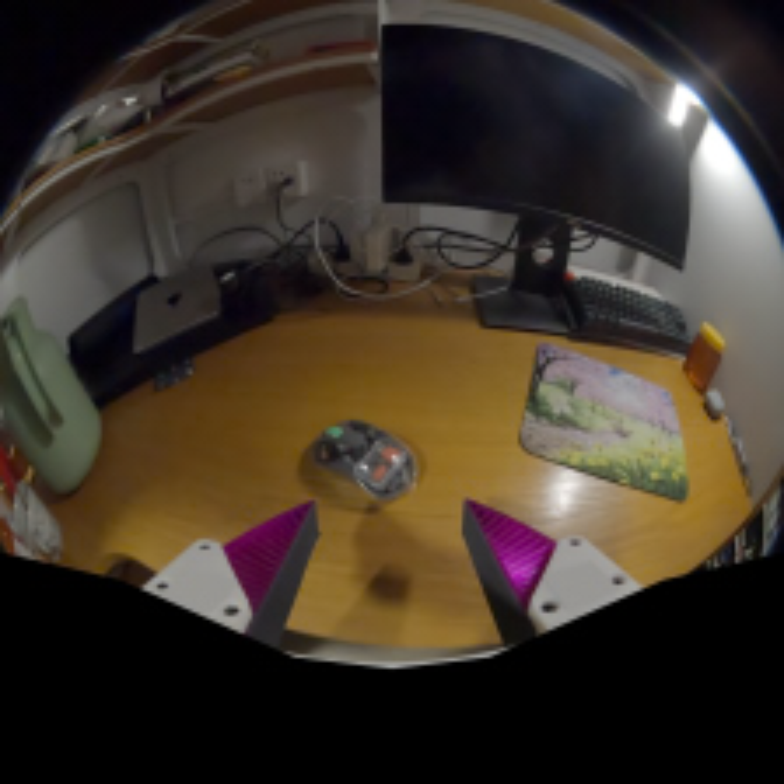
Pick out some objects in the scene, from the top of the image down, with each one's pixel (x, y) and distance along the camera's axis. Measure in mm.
white wall socket: [295, 173], 500 mm
white wall socket: [250, 183], 506 mm
silver laptop: [190, 299], 446 mm
black keyboard: [607, 313], 411 mm
floral mouse pad: [607, 421], 311 mm
transparent computer mouse: [376, 460], 255 mm

